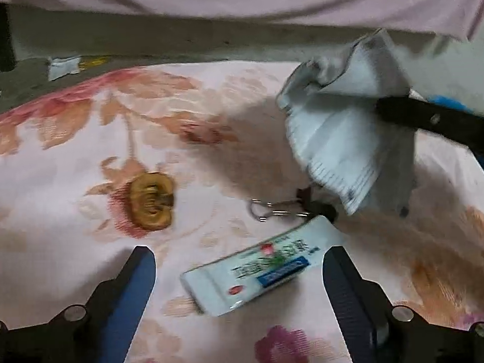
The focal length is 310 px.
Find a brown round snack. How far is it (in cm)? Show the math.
Pixel: (150, 207)
Opposite edges: (125, 200), (174, 202)
Size in the image = sqrt((174 - 125)^2 + (202 - 200)^2) = 49 px
True size: about 2.3 cm
Depth = focal length * true size / size in the image = 310 * 2.3 / 49 = 14.6 cm
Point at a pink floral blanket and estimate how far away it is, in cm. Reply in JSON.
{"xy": [35, 237], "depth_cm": 10.9}
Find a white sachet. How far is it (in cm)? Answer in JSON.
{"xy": [260, 272], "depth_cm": 12.2}
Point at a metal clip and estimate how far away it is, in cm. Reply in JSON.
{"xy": [275, 209], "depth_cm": 15.3}
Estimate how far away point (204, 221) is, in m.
0.138
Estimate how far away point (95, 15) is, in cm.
83.7
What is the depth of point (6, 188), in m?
0.124
